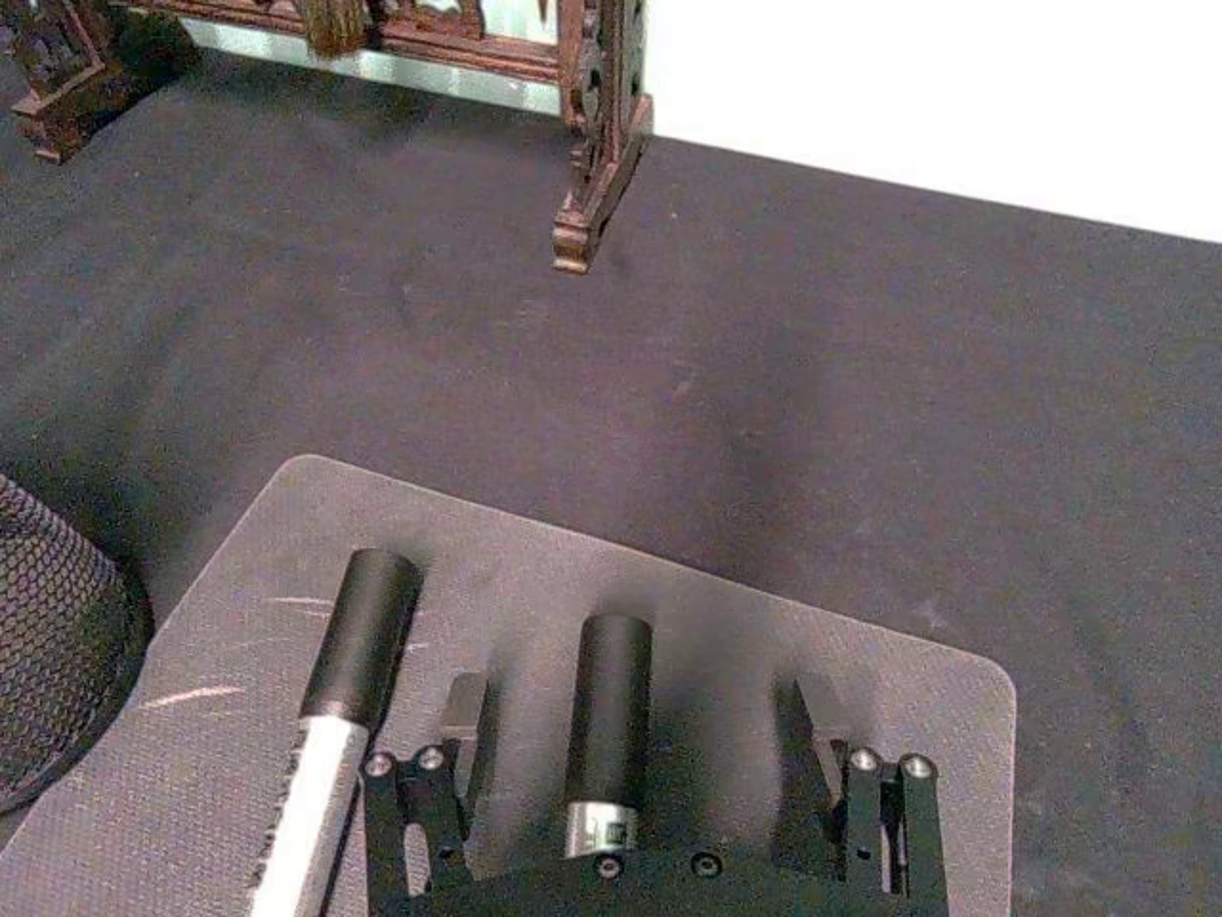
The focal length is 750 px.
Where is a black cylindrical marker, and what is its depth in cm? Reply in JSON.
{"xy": [371, 619], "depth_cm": 19.6}
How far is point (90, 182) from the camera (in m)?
0.334
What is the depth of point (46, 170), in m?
0.339
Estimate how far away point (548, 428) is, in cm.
25.4
